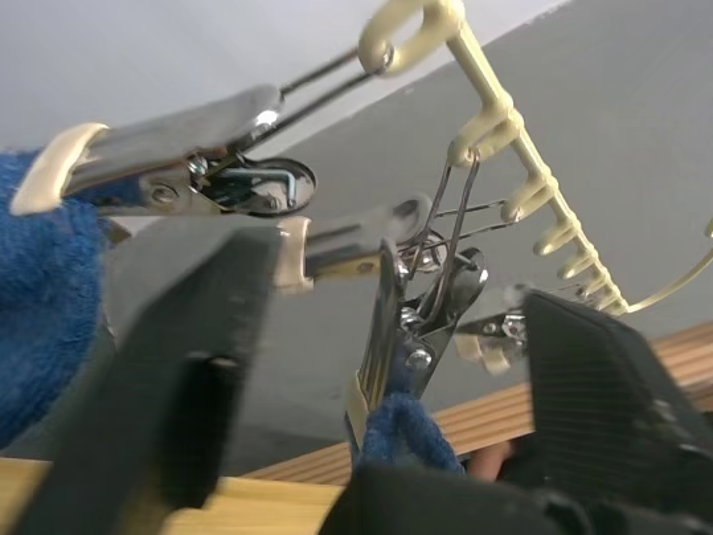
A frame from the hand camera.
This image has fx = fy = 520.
Could you figure out which of point (119,69) and point (222,302) is farther away?
[a] point (119,69) [b] point (222,302)
-> a
how much further is point (254,37) than point (597,367) from the cam
[a] 29.6 in [b] 83.0 in [c] 17.7 in [d] 49.6 in
-> a
Looking at this photo, what's the depth of point (139,4)?
[a] 29.9 in [b] 19.5 in
-> a
How much distance lies between point (254,37) and point (634,421), point to point?
[a] 34.7 in [b] 6.6 in [c] 11.5 in [d] 20.0 in
-> a
Check: point (95,310) nearer than 9 in to camera?
[a] Yes [b] No
-> a
